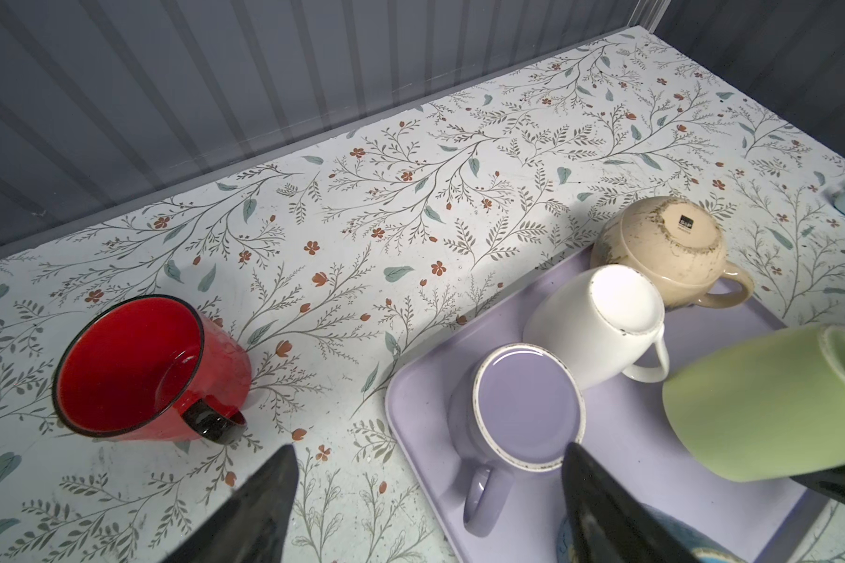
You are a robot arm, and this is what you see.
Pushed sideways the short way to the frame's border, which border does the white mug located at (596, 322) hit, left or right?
right
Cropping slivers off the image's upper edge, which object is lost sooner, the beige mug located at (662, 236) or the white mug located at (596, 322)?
the beige mug
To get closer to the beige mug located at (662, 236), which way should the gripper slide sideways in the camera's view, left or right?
right
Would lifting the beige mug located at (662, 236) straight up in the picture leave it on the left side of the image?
no
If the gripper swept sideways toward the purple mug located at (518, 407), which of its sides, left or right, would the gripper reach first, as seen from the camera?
left
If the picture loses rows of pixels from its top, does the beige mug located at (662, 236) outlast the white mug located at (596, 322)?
no
